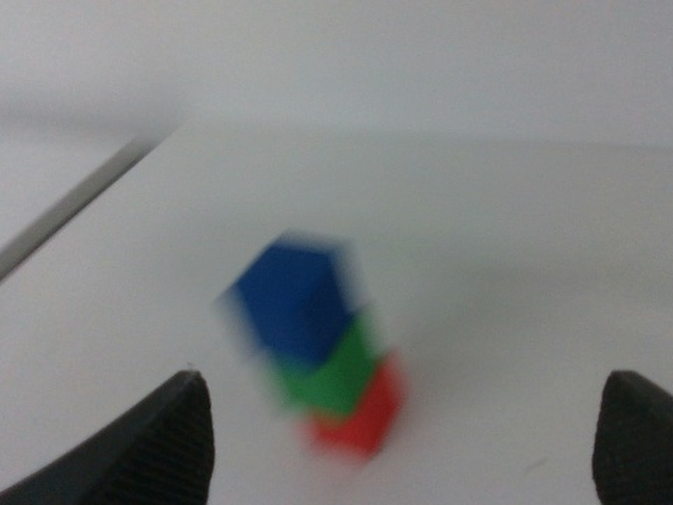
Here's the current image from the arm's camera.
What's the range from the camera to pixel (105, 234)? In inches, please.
28.5
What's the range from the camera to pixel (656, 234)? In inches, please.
19.7
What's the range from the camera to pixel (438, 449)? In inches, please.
16.0
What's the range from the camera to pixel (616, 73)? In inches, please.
21.9
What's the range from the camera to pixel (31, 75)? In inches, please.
39.6
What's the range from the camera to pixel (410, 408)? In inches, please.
17.2
